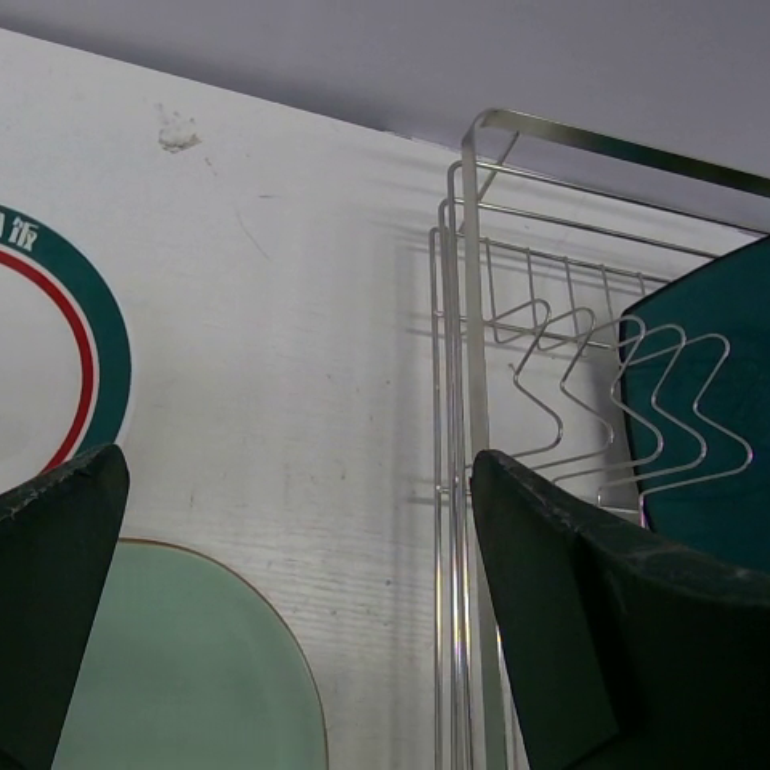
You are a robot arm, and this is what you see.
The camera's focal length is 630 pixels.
1. If you were moving the rack located at <543, 257> instead, would you move it right or left, as the camera sees it, to put it dead centre?
left
2. Would the part of the teal plate located at <196, 677> survive a crop that discards the left half of the image?
no
3. For the part of the teal plate located at <196, 677> to be deleted by the crop, which half of the frame should be trimmed off, right or left?
left
